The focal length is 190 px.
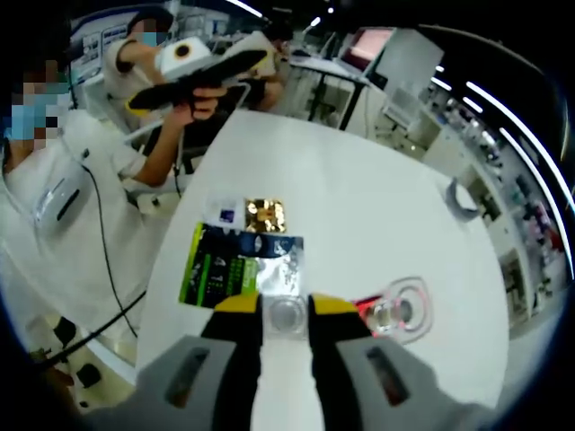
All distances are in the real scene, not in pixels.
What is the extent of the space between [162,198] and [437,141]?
3.282 meters

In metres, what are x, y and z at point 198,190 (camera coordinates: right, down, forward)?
(-0.147, -0.038, 0.290)

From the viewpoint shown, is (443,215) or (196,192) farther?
(443,215)

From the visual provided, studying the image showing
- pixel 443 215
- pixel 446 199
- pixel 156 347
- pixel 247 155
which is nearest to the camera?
pixel 156 347

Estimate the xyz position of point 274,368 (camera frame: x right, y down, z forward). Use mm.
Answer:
(-14, 184, 167)

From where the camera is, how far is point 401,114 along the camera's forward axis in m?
2.050

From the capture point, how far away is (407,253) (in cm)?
31.3

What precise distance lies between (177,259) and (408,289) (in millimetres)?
375

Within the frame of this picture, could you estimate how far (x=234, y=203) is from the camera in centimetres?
29.1

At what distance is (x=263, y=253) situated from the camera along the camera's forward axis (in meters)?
0.249

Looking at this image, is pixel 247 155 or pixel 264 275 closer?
pixel 264 275

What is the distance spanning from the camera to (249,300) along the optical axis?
0.098m

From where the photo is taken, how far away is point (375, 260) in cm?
28.8

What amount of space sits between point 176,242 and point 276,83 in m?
1.515

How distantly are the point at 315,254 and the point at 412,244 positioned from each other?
0.764 ft

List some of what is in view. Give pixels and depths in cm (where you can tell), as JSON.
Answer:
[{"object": "white bottle", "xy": [287, 317]}, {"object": "white table", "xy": [359, 206], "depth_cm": 35.4}]

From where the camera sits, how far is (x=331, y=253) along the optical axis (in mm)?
277

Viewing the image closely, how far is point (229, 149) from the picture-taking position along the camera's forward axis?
1.213 feet
